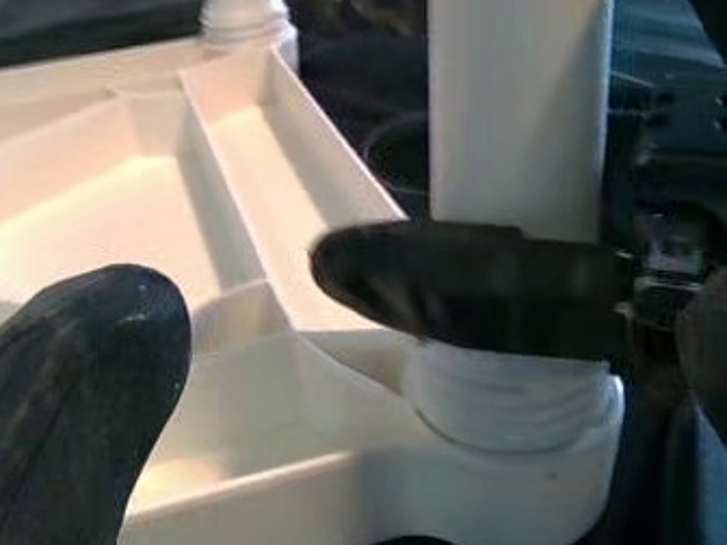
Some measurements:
Q: Need to know the nearer one: the spot at pixel (355, 288) or the spot at pixel (135, 329).
A: spot at pixel (135, 329)
Q: Need to know the nearer one: the spot at pixel (457, 308) or the spot at pixel (284, 440).
A: spot at pixel (457, 308)
Q: Need to know the nearer one: the spot at pixel (254, 511) or the spot at pixel (122, 338).
A: spot at pixel (122, 338)
Q: How far is the spot at pixel (288, 59) from where the picture was taken (centimetres)? Round it. Number only.
A: 46
Q: What is the direct line distance between the spot at pixel (355, 288) and the spot at pixel (254, 511) (centimetres)? Round it. Number only.
A: 7
